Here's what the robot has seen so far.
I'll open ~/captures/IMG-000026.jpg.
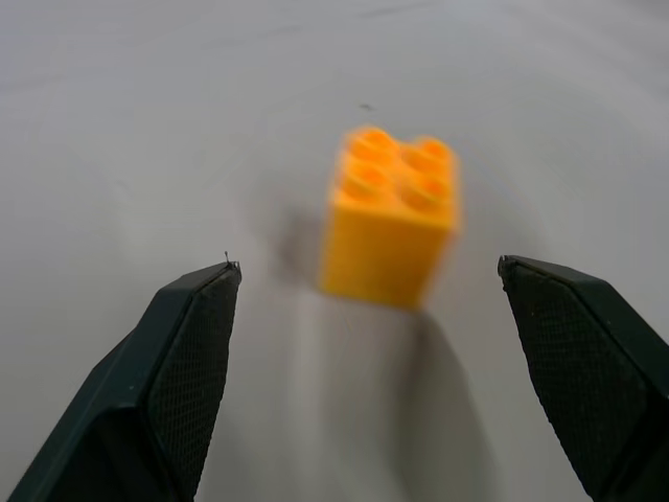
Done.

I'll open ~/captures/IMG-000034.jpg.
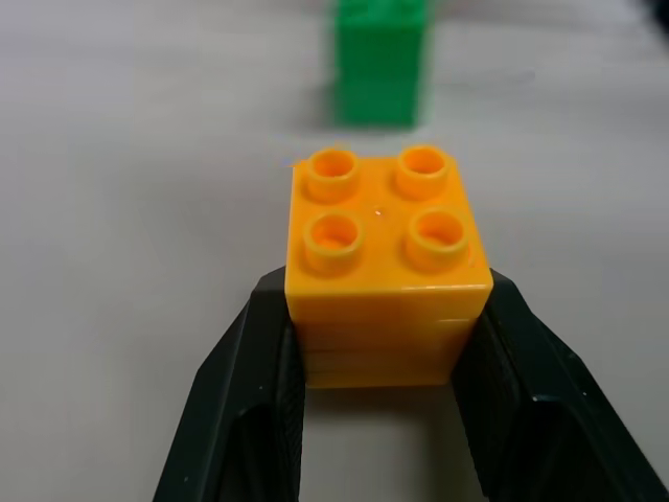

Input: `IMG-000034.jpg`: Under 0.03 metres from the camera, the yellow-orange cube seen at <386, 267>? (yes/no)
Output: No.
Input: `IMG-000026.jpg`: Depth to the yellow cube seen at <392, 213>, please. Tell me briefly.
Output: About 0.108 metres.
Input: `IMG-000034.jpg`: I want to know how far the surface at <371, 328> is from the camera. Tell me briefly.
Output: Depth: 0.071 metres.
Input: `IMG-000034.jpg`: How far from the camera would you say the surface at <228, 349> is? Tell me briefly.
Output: Approximately 0.066 metres.
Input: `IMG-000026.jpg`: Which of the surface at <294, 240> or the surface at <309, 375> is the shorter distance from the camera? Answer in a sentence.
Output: It's the surface at <309, 375>.
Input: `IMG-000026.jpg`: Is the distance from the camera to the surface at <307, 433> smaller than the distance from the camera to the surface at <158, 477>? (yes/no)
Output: No.
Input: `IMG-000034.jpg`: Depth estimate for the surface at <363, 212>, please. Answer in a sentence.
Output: It's about 0.075 metres away.
